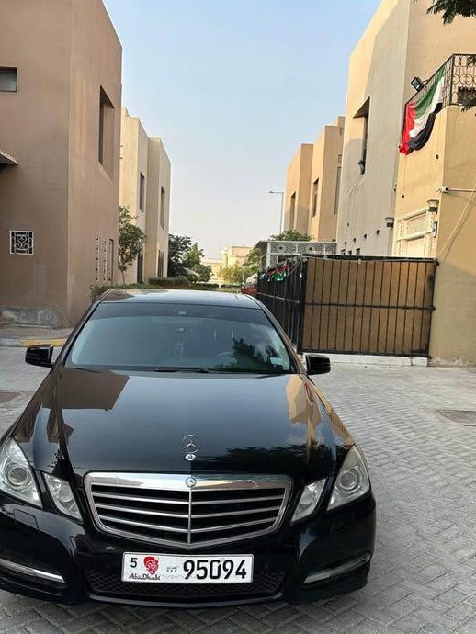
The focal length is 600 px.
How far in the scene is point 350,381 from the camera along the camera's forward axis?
10.7m

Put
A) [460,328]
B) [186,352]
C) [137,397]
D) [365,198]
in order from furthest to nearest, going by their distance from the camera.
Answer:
1. [365,198]
2. [460,328]
3. [186,352]
4. [137,397]

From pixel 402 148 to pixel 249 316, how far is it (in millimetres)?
12520

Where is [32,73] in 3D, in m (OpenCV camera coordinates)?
(-5.91, -7.00, 17.42)

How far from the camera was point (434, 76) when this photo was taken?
1375 cm

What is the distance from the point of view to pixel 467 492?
16.5 ft

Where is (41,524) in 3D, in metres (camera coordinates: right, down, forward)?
(-0.85, 0.90, 2.55)

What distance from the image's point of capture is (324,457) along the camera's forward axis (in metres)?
2.86

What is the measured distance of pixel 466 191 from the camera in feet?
41.4

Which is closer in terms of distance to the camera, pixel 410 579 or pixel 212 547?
pixel 212 547

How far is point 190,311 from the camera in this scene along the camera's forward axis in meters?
4.51

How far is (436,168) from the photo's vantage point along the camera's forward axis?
1306cm

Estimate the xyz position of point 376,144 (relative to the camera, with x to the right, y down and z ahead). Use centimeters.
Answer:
(446, -556, 2003)

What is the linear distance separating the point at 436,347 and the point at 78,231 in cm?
1163

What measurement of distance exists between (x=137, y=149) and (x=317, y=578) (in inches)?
1600

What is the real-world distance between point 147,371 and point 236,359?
0.64 meters

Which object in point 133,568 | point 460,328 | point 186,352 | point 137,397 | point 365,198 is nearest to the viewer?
point 133,568

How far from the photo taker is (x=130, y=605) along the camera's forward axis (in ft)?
8.23

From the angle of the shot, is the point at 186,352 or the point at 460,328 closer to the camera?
the point at 186,352

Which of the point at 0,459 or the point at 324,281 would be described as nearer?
the point at 0,459

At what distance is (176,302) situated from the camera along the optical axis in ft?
15.1

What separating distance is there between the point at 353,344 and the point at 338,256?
194cm

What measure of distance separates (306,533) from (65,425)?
49.0 inches
